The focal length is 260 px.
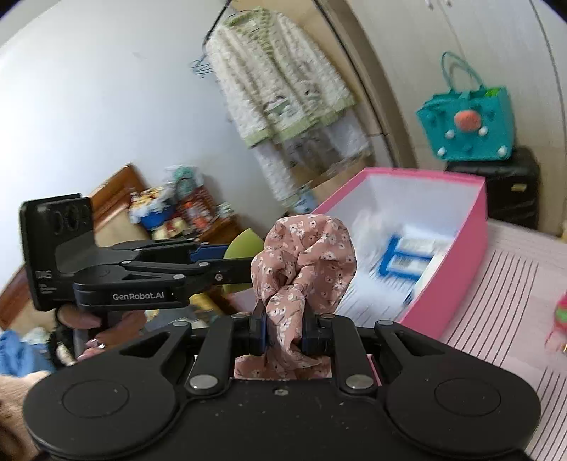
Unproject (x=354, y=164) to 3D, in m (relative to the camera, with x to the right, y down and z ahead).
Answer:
(0.373, -0.409, 1.242)

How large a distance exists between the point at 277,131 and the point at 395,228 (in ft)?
2.67

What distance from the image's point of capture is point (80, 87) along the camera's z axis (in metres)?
1.02

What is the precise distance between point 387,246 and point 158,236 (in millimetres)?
1252

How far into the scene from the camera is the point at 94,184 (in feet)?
4.09

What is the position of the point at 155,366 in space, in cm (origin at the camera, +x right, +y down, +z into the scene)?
(-3.3, 3.2, 5.9)

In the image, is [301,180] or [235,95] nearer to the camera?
[235,95]

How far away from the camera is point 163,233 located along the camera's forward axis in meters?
1.31

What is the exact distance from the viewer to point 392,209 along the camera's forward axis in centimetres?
39.9

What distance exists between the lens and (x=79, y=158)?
116.1cm

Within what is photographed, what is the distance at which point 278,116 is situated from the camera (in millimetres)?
1017

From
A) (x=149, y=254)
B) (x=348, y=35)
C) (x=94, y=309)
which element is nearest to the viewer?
(x=94, y=309)

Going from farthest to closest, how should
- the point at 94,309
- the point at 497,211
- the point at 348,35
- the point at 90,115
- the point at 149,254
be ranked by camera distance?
1. the point at 90,115
2. the point at 348,35
3. the point at 497,211
4. the point at 149,254
5. the point at 94,309

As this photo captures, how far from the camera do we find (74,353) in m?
0.18

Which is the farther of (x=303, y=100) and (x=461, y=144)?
(x=303, y=100)

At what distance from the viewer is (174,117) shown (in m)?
1.34

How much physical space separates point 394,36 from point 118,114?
1461 millimetres

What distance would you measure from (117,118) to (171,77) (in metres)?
0.40

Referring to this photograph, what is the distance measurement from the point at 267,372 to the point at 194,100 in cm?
164.0

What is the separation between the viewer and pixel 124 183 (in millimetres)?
1295

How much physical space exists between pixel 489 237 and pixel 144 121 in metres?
1.63

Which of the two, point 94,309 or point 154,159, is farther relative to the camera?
point 154,159

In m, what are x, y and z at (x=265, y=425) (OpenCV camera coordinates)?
(-0.003, 0.035, 0.044)
